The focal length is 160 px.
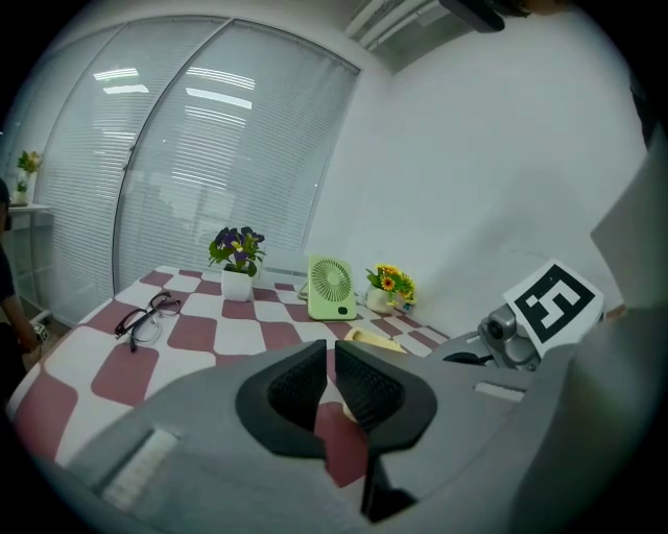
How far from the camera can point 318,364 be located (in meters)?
0.09

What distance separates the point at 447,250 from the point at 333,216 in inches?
25.31

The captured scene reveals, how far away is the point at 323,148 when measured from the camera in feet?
2.63

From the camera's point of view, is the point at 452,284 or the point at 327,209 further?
the point at 327,209

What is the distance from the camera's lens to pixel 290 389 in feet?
0.21

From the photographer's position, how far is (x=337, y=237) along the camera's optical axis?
966 millimetres

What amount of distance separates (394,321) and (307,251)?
62.3 cm

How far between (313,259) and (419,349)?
0.33m

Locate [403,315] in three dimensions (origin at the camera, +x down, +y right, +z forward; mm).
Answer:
(180, 248, 524)

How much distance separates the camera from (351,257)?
93.7cm

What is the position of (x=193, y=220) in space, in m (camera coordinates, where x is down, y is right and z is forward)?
(-0.220, -0.685, 0.603)

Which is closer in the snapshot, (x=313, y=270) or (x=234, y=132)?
(x=313, y=270)

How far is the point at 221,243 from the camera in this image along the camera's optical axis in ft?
0.86

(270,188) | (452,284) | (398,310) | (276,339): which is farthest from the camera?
(270,188)

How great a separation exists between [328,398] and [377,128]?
1.40 m

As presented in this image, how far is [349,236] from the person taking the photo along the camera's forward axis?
99.7cm

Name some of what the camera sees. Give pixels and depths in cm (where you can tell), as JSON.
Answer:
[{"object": "yellow flower pot", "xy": [388, 289]}, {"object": "green desk fan", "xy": [332, 287], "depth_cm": 37.7}, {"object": "purple flower pot", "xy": [237, 264], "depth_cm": 28.1}]

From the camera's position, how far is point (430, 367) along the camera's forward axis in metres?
0.06
